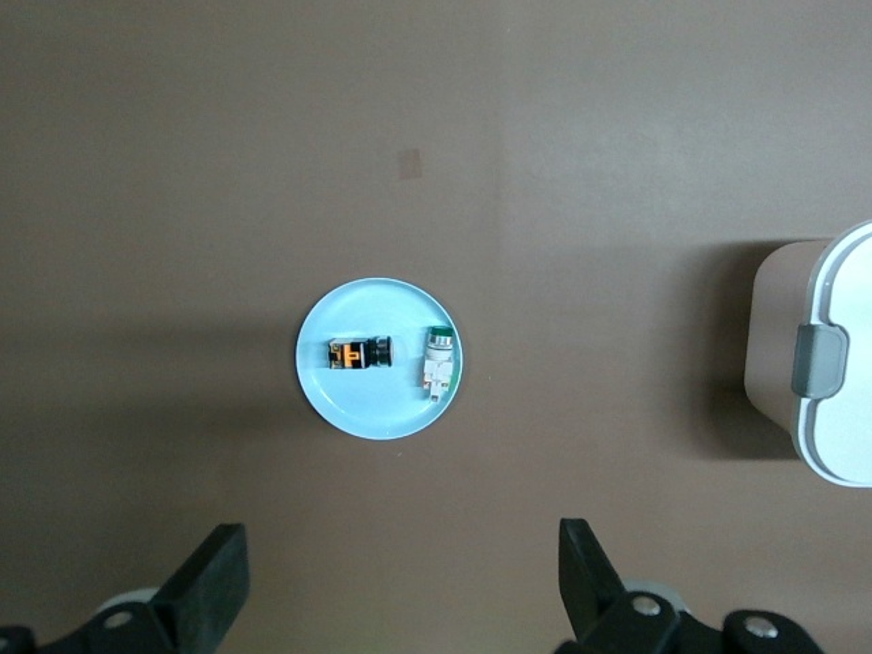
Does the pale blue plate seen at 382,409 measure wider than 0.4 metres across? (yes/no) No
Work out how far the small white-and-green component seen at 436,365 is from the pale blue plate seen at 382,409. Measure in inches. The actual distance between the small white-and-green component seen at 436,365 and the pale blue plate seen at 382,409 is close to 3.7 inches.
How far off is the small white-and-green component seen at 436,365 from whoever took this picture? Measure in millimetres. The distance between the lens and the small white-and-green component seen at 436,365 is 571 millimetres.
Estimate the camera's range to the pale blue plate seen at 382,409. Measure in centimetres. From the lens, the pale blue plate seen at 382,409 is about 61.5 centimetres away.
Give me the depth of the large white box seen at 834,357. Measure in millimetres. The large white box seen at 834,357 appears at a camera distance of 448 millimetres.
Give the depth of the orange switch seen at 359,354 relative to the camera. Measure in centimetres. The z-distance from the camera to the orange switch seen at 359,354 is 57.1 centimetres.
